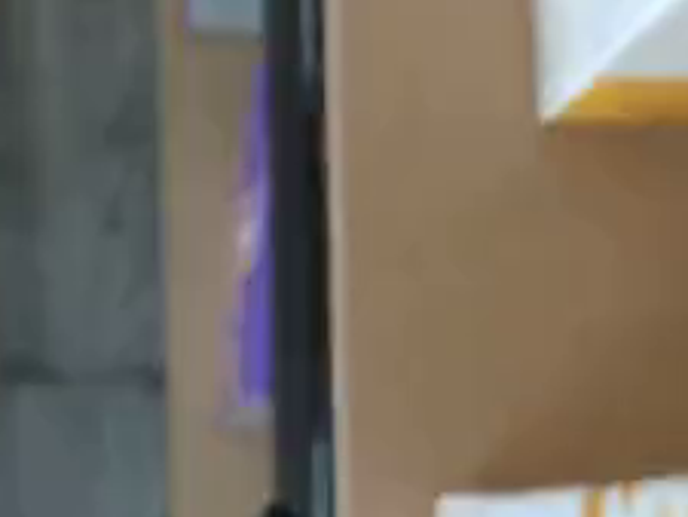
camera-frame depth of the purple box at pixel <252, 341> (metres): 0.731
